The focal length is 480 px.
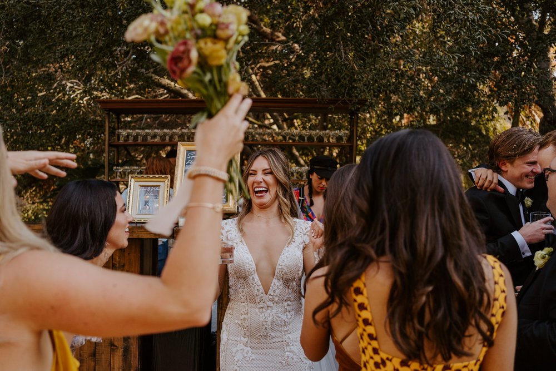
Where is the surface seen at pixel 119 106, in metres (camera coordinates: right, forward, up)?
(-2.32, 7.11, 1.16)

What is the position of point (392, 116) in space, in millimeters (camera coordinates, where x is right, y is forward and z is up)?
(1791, 7602, 1081)

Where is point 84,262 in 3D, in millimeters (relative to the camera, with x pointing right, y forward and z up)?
(-457, 1144, -182)

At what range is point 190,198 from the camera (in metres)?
1.12

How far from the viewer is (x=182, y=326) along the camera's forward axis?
111 centimetres

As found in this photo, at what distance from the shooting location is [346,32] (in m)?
6.01

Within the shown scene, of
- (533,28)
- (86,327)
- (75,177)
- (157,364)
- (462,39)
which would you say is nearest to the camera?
(86,327)

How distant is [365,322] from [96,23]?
616 cm

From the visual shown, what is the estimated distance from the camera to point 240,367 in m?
2.99

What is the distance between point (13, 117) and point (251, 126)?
3.89 m

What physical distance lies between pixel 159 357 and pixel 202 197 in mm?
3538

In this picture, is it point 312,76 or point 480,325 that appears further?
point 312,76

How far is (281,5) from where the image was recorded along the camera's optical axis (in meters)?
6.93

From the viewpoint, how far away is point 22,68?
7551mm

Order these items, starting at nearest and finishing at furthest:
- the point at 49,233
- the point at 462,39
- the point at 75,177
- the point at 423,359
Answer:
the point at 423,359
the point at 49,233
the point at 462,39
the point at 75,177

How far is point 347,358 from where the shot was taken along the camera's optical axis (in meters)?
1.91

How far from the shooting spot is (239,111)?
1.19m

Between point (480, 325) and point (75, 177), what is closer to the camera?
point (480, 325)

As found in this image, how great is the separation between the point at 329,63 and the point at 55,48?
4136mm

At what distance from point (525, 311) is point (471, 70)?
5555 millimetres

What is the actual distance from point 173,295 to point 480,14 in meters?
5.98

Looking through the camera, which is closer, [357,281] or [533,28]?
[357,281]

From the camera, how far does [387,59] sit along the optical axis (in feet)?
20.2
